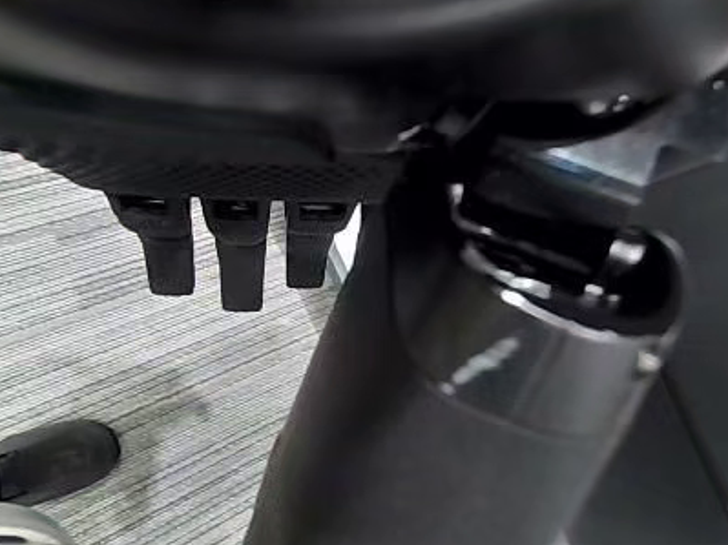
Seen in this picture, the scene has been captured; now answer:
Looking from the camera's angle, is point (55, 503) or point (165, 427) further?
point (165, 427)

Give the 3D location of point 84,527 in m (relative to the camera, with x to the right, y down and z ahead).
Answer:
(-0.292, 0.267, 0.541)

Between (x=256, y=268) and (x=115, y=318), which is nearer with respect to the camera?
(x=256, y=268)

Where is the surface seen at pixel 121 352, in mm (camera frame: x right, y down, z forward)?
(-274, 91, 597)

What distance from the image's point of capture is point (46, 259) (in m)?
0.582

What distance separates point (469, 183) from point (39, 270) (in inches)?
24.73

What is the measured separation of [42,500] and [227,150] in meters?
0.575

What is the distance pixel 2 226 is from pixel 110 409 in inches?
9.08

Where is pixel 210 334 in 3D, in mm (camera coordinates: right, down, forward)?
(-185, 75, 649)

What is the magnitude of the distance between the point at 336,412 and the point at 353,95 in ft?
0.129

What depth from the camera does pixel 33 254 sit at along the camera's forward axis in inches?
22.74

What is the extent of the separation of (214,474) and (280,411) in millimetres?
107

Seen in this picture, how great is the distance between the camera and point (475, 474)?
2.63 inches

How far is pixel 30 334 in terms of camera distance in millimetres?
558

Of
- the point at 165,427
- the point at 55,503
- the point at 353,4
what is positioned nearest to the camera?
the point at 353,4

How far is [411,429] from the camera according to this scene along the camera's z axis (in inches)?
2.60

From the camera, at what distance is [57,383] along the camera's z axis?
0.559 metres

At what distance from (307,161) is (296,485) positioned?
0.148 feet

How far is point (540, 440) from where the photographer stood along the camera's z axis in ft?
0.215

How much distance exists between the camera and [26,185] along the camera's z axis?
59.1 centimetres

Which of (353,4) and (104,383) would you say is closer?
(353,4)

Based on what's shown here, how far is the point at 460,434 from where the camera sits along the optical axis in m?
0.065

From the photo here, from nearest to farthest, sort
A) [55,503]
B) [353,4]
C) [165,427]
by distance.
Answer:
[353,4] < [55,503] < [165,427]
